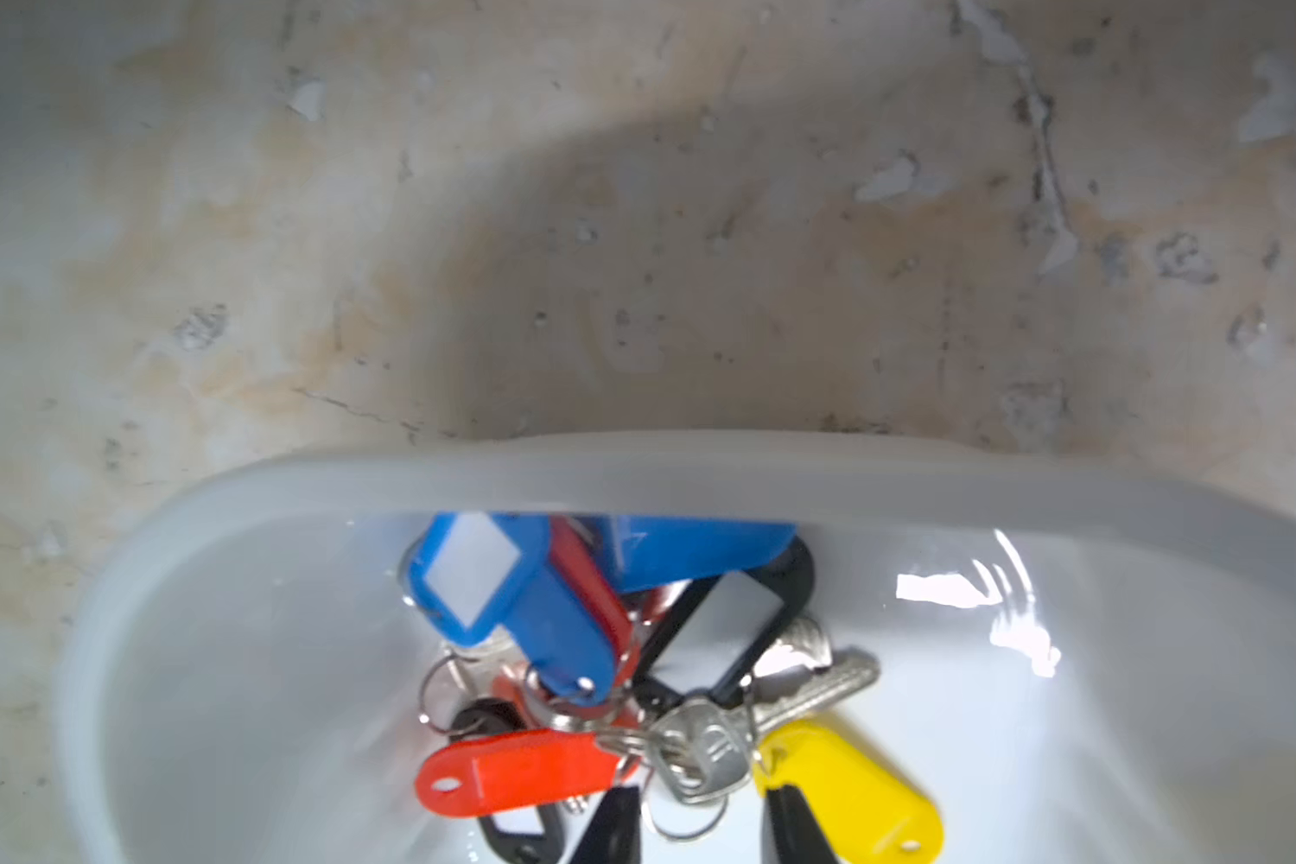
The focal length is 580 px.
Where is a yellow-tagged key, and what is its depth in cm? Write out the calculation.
Position in the image: (879, 822)
Opposite edges: (764, 739), (931, 862)
Span in the image = √((931 - 764)² + (862 - 739)²) = 207 px
Actual span ≈ 4.7 cm
Distance = focal length × actual span / span in the image = 580 × 4.7 / 207 = 13.2 cm
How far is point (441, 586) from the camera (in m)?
0.12
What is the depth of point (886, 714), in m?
0.13
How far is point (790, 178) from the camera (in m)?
0.10
